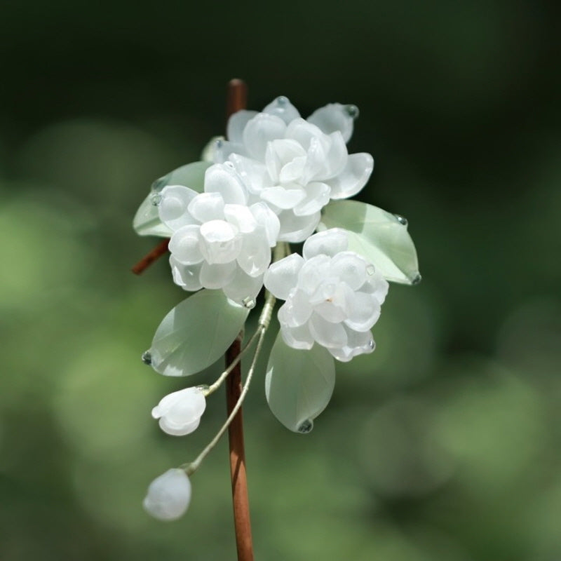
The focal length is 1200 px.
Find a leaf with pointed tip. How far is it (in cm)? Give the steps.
Location: (299, 383)
Edge pixels: (296, 432), (300, 349)
Size in pixels = √((300 - 296)² + (432 - 349)²) = 83 px
Actual size ≈ 1.6 cm
Depth = focal length · actual size / size in pixels = 1200 · 1.6 / 83 = 23.1 cm
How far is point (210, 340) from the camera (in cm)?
23.6
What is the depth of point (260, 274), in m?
0.231
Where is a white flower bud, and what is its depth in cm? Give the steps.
Location: (180, 411)
Edge pixels: (160, 426), (204, 395)
Size in pixels = √((204 - 160)² + (426 - 395)²) = 54 px
Actual size ≈ 1.0 cm
Depth = focal length · actual size / size in pixels = 1200 · 1.0 / 54 = 22.2 cm
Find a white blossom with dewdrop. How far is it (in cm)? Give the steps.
Location: (294, 160)
Edge pixels: (216, 141), (365, 183)
Size in pixels = √((365 - 216)² + (183 - 141)²) = 155 px
Actual size ≈ 3.2 cm
Depth = focal length · actual size / size in pixels = 1200 · 3.2 / 155 = 24.8 cm
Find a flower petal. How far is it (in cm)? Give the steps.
Location: (352, 176)
Edge pixels: (332, 198), (370, 156)
Size in pixels = √((370 - 332)² + (198 - 156)²) = 57 px
Actual size ≈ 1.2 cm
Depth = focal length · actual size / size in pixels = 1200 · 1.2 / 57 = 25.3 cm
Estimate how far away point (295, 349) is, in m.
0.239
